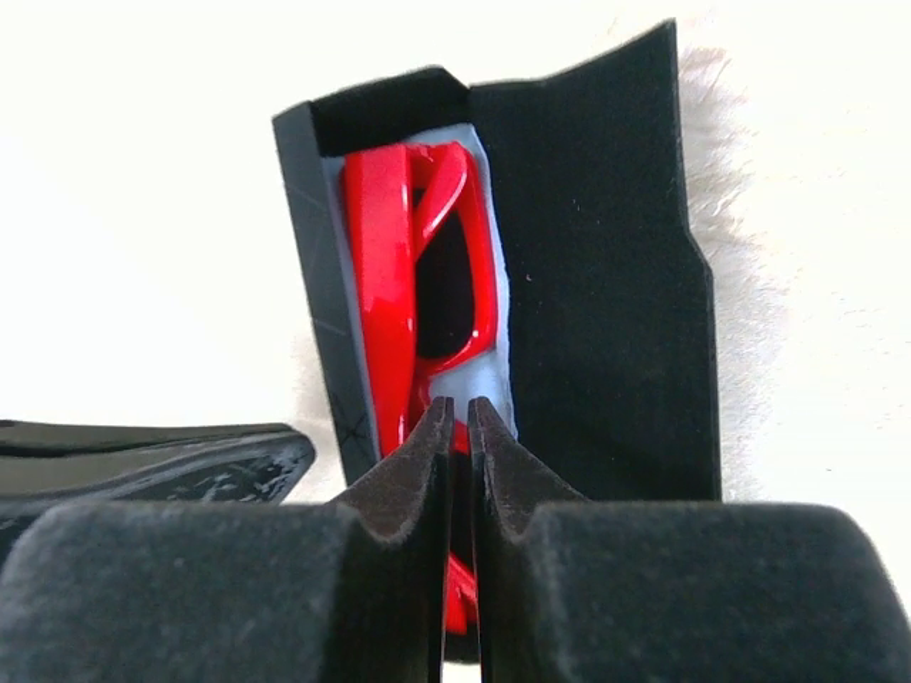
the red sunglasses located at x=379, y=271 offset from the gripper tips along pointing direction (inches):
1.0
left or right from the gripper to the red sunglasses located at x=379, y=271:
left
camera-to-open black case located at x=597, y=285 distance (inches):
5.4
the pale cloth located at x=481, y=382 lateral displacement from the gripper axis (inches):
0.2 right
